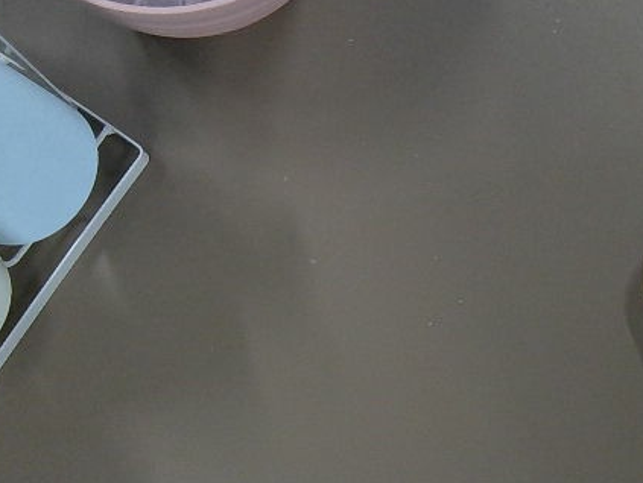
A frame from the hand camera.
Tell me the distance from the viewpoint to the spot at pixel (260,385). I need it in mm. 407 millimeters
Report the depth value at the spot at pixel (509,61). I need it in mm. 436 millimeters
Report the depth value at the spot at pixel (189,169). I need it in mm. 429 millimeters
